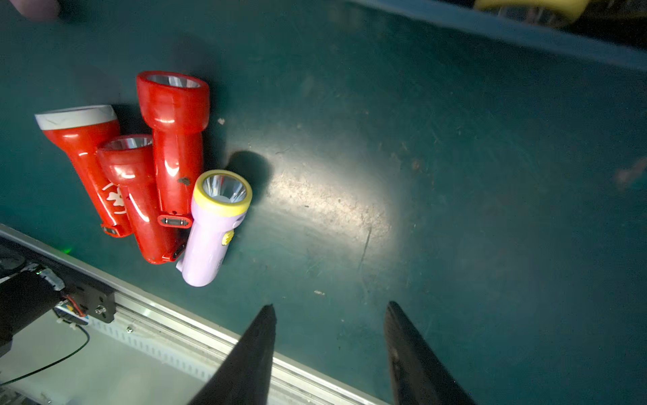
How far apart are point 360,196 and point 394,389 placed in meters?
0.13

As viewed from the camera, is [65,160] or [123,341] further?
[123,341]

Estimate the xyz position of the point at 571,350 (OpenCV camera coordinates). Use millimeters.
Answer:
(237, 138, 215)

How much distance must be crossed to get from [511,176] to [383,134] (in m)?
0.10

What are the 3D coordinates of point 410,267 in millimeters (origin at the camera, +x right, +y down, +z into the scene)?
(85, 64, 216)

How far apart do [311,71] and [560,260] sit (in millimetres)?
246

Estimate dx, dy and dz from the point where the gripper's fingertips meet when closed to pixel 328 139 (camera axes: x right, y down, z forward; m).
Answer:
(0.000, -0.094, 0.092)

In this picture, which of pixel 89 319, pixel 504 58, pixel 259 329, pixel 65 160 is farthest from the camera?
pixel 89 319

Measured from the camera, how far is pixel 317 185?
8.02 inches

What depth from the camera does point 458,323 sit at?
230 millimetres

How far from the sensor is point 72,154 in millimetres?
188

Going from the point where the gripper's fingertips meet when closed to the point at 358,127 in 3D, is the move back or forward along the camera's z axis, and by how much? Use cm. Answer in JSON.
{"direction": "forward", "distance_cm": 8.4}

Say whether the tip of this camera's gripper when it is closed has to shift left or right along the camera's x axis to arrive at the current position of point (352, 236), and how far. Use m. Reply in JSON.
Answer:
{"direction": "right", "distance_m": 0.025}

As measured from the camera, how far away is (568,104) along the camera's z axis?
14.7cm

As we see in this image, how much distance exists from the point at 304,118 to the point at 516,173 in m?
0.17

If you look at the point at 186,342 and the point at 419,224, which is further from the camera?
the point at 186,342

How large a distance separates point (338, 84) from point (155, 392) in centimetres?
58.9

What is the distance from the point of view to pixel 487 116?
15.9 centimetres

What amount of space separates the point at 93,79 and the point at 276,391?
421 millimetres

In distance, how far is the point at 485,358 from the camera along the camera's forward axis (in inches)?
9.40

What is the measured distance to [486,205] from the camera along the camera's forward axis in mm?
181

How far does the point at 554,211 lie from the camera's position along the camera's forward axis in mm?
173

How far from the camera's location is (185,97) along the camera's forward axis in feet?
0.52

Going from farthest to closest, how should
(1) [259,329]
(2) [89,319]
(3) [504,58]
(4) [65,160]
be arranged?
(2) [89,319] → (4) [65,160] → (3) [504,58] → (1) [259,329]

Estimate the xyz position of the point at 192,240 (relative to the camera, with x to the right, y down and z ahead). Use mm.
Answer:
(-120, 39, 209)

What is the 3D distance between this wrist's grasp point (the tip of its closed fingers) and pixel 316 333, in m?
0.21

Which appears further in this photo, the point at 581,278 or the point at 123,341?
the point at 123,341
